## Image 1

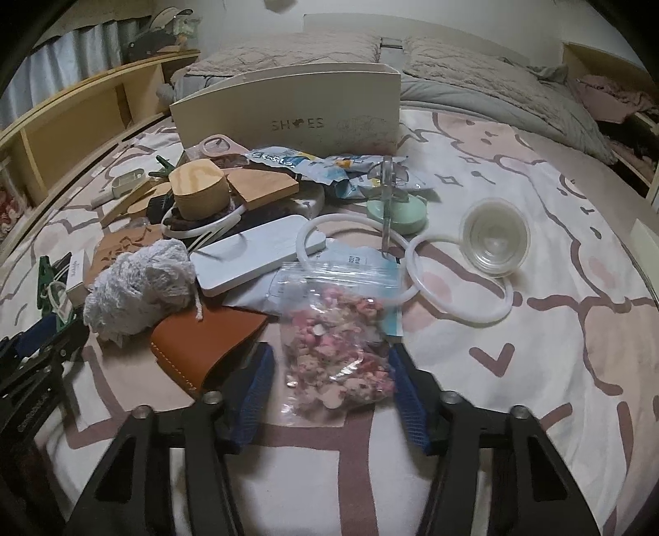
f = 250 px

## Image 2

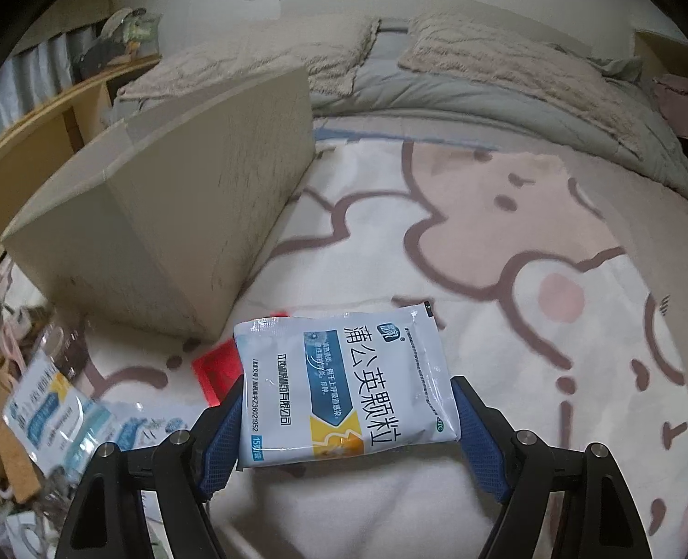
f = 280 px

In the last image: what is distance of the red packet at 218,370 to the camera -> 0.139 meters
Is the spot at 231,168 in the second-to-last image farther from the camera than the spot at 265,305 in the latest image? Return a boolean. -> True
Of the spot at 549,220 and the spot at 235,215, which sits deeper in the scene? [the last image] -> The spot at 549,220
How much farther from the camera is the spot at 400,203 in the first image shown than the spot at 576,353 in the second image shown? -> 0.069 meters
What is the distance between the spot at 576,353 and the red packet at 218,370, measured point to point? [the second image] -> 0.209 meters
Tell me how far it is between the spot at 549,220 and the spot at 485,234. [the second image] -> 0.085 meters
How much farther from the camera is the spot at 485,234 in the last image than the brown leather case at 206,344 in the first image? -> 0.101 meters
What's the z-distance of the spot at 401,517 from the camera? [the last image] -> 0.084 meters
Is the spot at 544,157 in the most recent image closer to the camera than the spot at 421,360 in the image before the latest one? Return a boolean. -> False
